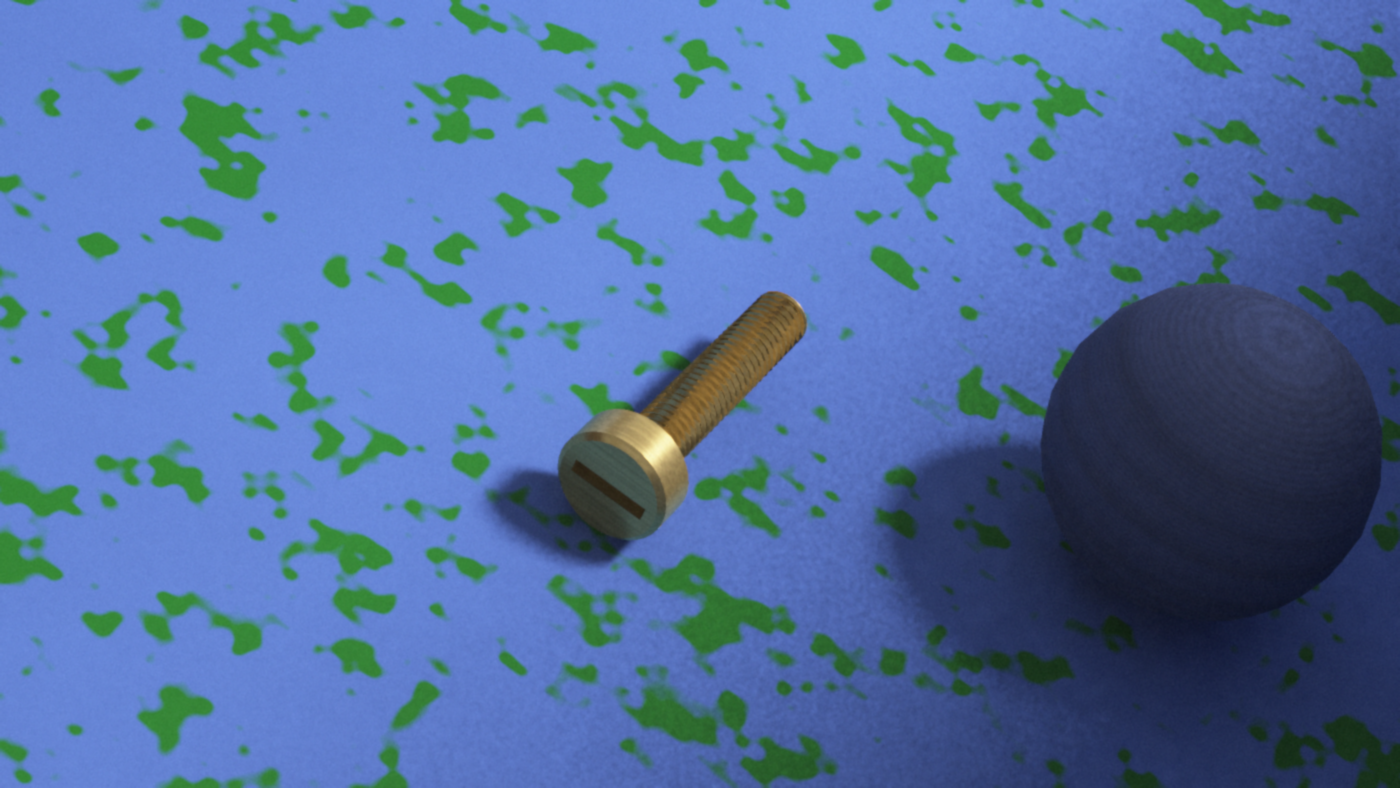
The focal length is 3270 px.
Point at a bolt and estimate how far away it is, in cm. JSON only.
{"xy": [650, 448], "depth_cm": 39.0}
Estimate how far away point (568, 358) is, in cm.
41.7
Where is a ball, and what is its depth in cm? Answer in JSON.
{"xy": [1211, 452], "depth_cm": 39.4}
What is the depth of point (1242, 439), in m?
0.39
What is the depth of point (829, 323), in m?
0.44
